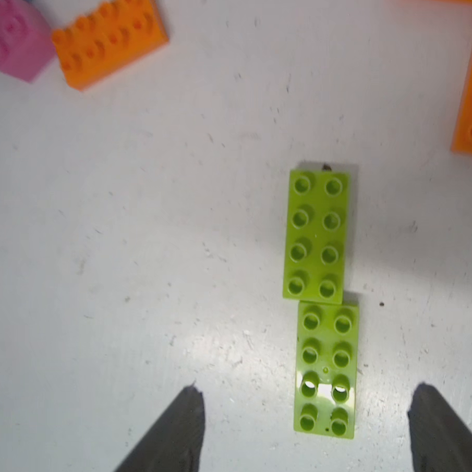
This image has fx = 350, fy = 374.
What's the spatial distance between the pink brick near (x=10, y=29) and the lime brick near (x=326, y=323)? Approximately 23.1 cm
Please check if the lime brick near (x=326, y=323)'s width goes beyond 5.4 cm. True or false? False
